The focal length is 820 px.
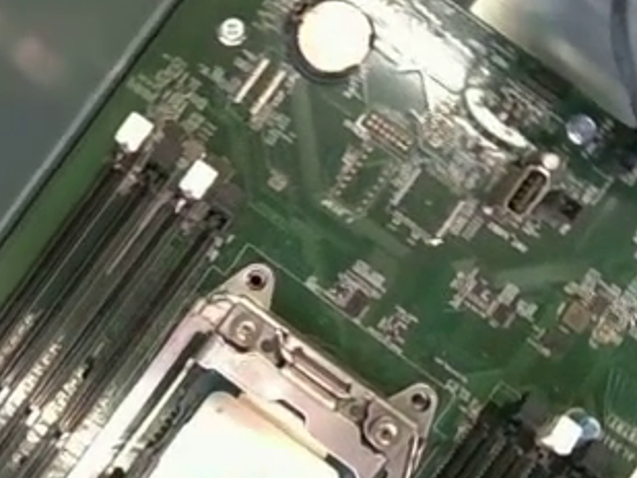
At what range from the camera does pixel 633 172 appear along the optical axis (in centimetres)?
24.2

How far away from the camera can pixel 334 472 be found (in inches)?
8.74

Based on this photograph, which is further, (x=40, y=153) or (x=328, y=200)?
(x=328, y=200)

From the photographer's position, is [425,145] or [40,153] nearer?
[40,153]

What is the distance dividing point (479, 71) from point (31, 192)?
128mm

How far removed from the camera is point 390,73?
0.762ft

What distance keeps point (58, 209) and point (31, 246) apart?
1.3cm

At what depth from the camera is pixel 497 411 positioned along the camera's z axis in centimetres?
23.4

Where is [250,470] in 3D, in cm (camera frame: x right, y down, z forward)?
(-1.8, 6.1, 21.9)

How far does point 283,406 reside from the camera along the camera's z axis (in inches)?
8.70

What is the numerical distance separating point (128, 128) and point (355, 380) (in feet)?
0.297

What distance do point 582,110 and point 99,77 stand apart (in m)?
0.134

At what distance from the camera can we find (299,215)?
22.8 cm

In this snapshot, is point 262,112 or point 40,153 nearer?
point 40,153

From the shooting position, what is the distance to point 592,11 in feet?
0.836

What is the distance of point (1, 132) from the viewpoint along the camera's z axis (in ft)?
0.522

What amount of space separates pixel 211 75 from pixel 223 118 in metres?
0.013

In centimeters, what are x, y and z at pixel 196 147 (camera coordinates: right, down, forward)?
(-3.3, -2.5, 22.2)

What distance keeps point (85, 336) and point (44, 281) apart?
0.019 m

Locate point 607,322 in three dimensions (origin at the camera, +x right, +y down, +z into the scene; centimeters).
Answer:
(7.8, 2.3, 24.2)

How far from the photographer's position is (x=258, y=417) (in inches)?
8.63
